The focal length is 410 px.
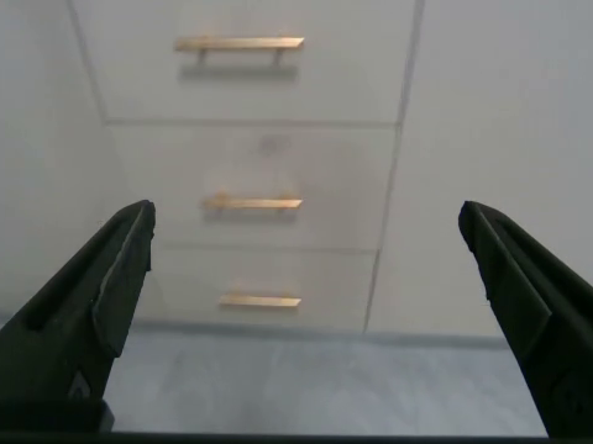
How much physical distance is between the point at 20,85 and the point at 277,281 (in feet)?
1.56

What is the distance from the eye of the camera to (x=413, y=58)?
0.48 meters

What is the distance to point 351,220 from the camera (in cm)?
61.9

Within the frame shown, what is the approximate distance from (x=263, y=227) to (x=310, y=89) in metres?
0.23

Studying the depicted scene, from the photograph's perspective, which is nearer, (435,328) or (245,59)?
(245,59)

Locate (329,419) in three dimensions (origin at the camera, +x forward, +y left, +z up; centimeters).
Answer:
(76.3, -6.0, -37.3)

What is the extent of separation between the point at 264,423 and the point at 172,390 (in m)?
0.20

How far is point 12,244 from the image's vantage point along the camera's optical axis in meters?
0.70

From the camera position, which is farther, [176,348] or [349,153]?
[176,348]

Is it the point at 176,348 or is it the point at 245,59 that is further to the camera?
the point at 176,348

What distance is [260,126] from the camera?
1.743ft

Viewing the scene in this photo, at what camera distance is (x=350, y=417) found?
0.77 m

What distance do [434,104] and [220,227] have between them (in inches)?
13.98

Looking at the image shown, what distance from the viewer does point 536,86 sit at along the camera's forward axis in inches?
19.48

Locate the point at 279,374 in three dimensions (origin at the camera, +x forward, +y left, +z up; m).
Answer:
(0.830, 0.036, -0.313)

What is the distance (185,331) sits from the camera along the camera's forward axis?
0.90 m

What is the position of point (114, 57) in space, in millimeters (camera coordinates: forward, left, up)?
(488, 226, 204)

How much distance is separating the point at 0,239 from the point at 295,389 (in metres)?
0.62

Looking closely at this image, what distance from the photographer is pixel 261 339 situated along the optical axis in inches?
35.24

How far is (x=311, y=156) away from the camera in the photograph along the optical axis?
1.820 feet

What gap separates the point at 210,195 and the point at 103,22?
0.851ft
